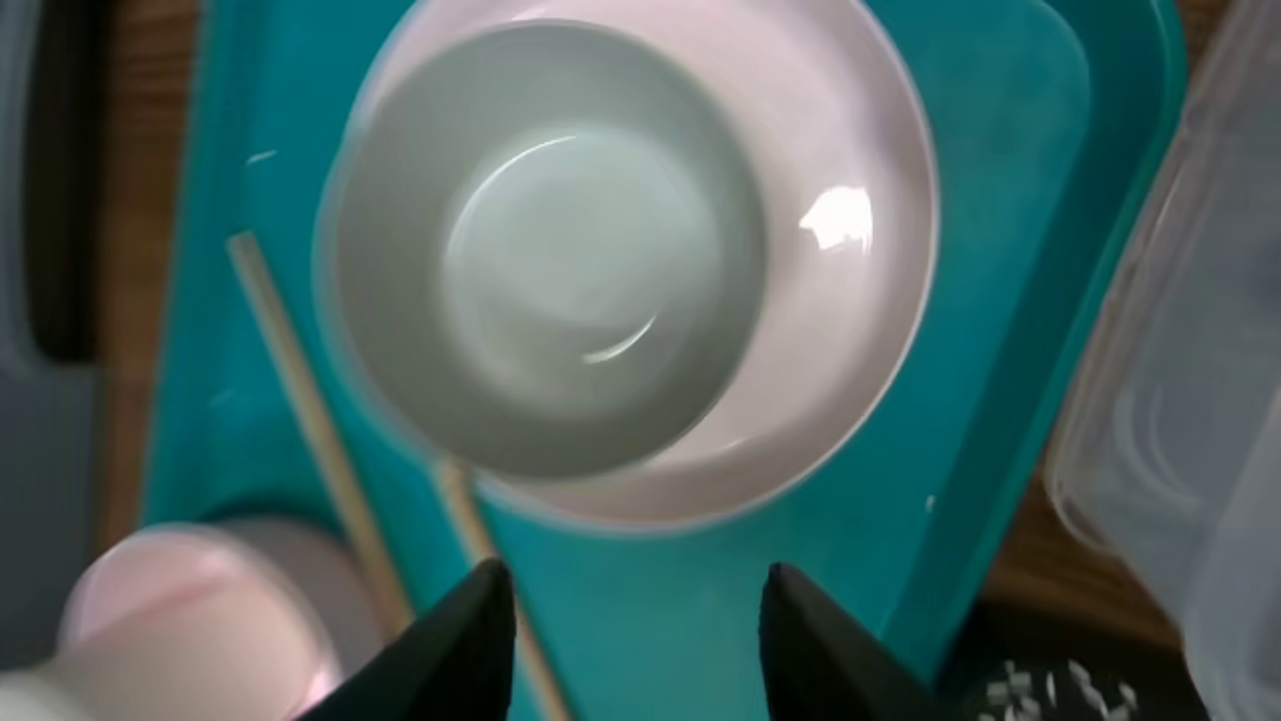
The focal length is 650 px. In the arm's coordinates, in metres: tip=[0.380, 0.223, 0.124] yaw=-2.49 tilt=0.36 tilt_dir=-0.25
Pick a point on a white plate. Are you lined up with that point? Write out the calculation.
White plate: at (793, 61)
Where the gripper would land: (717, 417)
Gap right in the image: about 0.019 m
Gap up in the image: about 0.105 m
Image right, in the arm's axes = (cos(yaw), sin(yaw)) = (cos(-2.49), sin(-2.49)) = (-0.795, -0.606)
Image up, in the arm's axes = (-sin(yaw), cos(yaw)) = (0.606, -0.795)
Move = gap right * image right + gap up * image up = 0.019 * (-0.795, -0.606) + 0.105 * (0.606, -0.795) = (0.049, -0.095) m
Target = tip + move = (0.380, 0.223) + (0.049, -0.095) = (0.429, 0.128) m
Distance to move = sqrt(0.049^2 + (-0.095)^2) = 0.107 m
Lined up (within 0.02 m)? 0.107 >= 0.02, so no
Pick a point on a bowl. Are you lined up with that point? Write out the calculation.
Bowl: at (545, 259)
Where the gripper would land: (717, 417)
Gap right in the image: about -0.059 m
Gap up in the image: about 0.048 m
Image right, in the arm's axes = (cos(yaw), sin(yaw)) = (cos(-2.49), sin(-2.49)) = (-0.795, -0.606)
Image up, in the arm's axes = (-sin(yaw), cos(yaw)) = (0.606, -0.795)
Move = gap right * image right + gap up * image up = -0.059 * (-0.795, -0.606) + 0.048 * (0.606, -0.795) = (0.076, -0.002) m
Target = tip + move = (0.380, 0.223) + (0.076, -0.002) = (0.456, 0.221) m
Distance to move = sqrt(0.076^2 + (-0.002)^2) = 0.076 m
Lined up (within 0.02 m)? 0.076 >= 0.02, so no
